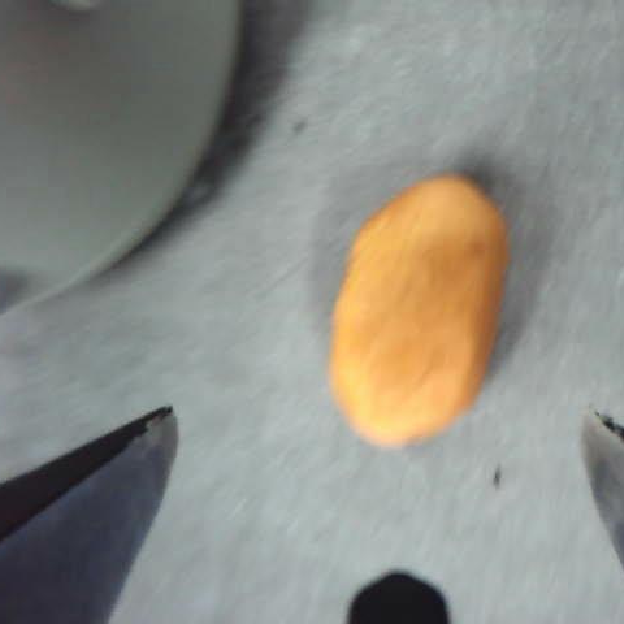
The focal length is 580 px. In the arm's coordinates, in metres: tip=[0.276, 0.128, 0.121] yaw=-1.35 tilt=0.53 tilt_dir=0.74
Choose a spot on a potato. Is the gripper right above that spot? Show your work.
Potato: pixel (421, 310)
Going straight down, the gripper lands at: (454, 419)
Offset right in the picture ≈ -0.009 m
Offset up in the picture ≈ 0.036 m
Picture right, in the arm's axes = (cos(yaw), sin(yaw)) = (cos(-1.35), sin(-1.35)) = (0.219, -0.976)
Picture up, in the arm's axes = (-sin(yaw), cos(yaw)) = (0.976, 0.219)
Move = offset right * picture right + offset up * picture up = -0.009 * (0.219, -0.976) + 0.036 * (0.976, 0.219) = (0.033, 0.017) m
Target = tip + move = (0.276, 0.128) + (0.033, 0.017) = (0.309, 0.145) m
Length of the move = sqrt(0.033^2 + 0.017^2) = 0.037 m
Lined up (within 0.02 m)? 0.037 >= 0.02, so no
